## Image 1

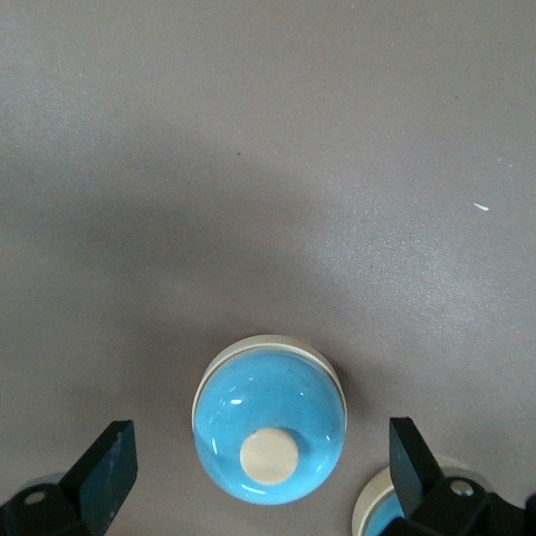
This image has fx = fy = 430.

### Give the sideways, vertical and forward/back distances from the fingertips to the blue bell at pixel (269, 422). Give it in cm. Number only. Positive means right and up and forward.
[+0.3, +0.9, -1.5]

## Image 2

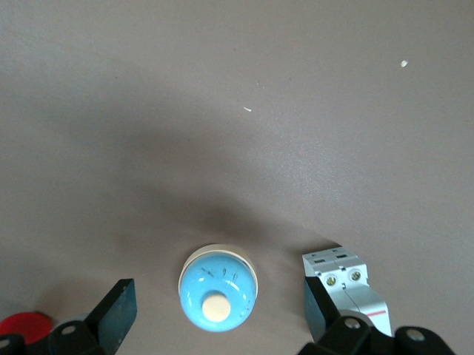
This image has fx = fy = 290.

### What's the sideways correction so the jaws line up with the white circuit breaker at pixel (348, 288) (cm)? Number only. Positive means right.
+8.7

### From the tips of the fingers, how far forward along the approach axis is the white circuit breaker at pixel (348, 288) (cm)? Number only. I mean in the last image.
2.9

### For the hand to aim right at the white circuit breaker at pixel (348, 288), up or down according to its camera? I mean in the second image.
down

